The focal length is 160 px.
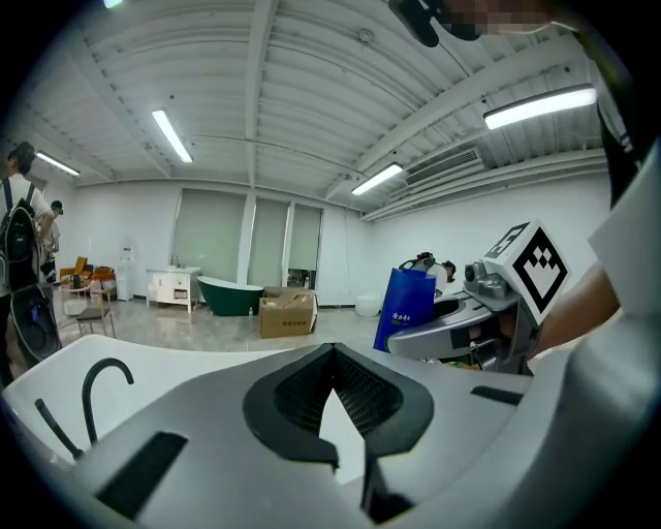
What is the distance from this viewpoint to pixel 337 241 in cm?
415.0

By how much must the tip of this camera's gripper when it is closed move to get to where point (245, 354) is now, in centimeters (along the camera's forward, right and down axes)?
(65.5, -50.5, 46.7)

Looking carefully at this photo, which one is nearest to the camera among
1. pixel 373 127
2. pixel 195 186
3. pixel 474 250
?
pixel 373 127

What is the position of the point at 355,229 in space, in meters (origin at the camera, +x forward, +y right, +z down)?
(4.348, 0.702, -1.011)

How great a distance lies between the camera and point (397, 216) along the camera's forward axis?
3.757m

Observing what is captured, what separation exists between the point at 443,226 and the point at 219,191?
194.68 inches

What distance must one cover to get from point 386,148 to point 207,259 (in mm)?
4060

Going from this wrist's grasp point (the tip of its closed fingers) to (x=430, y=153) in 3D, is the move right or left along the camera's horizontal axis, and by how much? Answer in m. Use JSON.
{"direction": "right", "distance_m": 1.474}

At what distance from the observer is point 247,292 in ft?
8.978

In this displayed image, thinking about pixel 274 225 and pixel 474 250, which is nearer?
pixel 474 250

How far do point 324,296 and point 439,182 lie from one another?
357.4 centimetres

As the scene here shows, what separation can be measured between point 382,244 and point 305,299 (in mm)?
2798

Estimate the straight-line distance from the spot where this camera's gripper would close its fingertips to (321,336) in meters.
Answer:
2.597

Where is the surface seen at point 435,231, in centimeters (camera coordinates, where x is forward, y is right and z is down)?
(284.0, 215.0, -69.0)

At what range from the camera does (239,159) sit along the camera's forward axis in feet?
7.864

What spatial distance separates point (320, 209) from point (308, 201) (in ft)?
1.245

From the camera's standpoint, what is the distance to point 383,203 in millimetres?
3772

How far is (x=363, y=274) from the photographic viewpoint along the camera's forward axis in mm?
4485

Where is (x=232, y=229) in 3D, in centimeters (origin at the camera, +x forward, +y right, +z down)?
(321.2, -226.6, -81.9)

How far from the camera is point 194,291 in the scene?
2619mm

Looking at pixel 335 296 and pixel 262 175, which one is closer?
pixel 262 175

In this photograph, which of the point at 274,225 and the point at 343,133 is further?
the point at 274,225

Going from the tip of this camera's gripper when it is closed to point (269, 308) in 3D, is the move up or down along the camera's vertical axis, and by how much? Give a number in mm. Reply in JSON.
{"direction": "down", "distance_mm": 564}

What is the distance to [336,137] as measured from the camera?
76.26 inches

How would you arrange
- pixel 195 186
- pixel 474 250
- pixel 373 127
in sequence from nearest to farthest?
pixel 373 127 → pixel 474 250 → pixel 195 186

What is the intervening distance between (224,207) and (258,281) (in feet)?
6.379

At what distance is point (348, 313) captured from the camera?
3.798m
